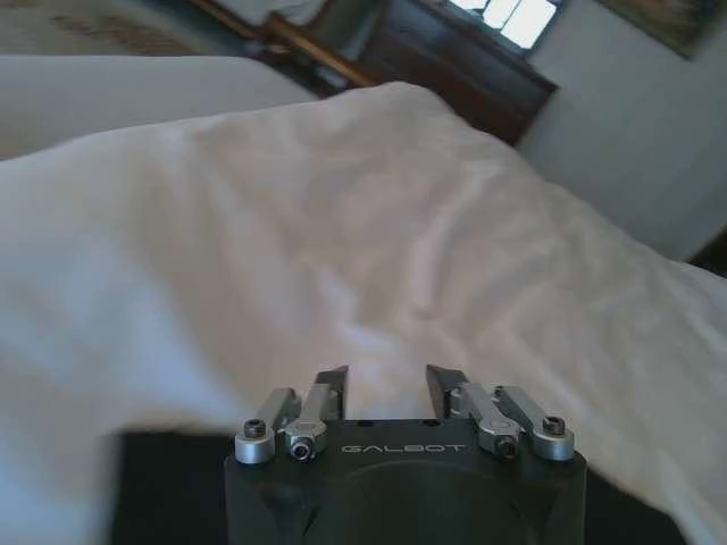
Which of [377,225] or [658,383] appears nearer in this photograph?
[377,225]

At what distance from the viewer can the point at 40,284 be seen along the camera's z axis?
0.196 m

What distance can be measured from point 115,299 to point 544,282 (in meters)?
0.521

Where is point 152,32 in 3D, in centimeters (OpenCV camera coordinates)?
(-115.0, -133.6, 240.0)

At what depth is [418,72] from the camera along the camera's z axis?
2.708m

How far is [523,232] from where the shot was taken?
2.366 feet

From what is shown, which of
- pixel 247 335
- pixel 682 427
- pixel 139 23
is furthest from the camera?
pixel 139 23

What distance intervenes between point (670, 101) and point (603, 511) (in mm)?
3367

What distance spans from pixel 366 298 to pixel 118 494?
0.224 metres

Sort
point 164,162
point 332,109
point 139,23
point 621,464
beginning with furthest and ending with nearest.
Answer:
point 139,23 > point 332,109 > point 621,464 > point 164,162

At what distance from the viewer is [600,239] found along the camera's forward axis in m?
1.030

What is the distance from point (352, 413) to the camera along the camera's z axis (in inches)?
10.25

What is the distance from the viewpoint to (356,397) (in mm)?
272

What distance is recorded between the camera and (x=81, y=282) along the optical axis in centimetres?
20.9

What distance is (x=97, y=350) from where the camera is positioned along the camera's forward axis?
7.84 inches

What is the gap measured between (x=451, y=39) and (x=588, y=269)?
7.481 feet

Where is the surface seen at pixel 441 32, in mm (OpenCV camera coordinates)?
(440, -1439, 2593)

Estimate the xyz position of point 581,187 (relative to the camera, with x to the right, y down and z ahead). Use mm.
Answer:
(1537, -654, 3187)

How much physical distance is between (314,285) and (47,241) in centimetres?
17.3

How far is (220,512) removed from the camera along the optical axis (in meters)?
0.186

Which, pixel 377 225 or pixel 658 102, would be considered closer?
pixel 377 225

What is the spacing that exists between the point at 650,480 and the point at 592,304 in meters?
0.315

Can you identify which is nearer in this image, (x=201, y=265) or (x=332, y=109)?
(x=201, y=265)
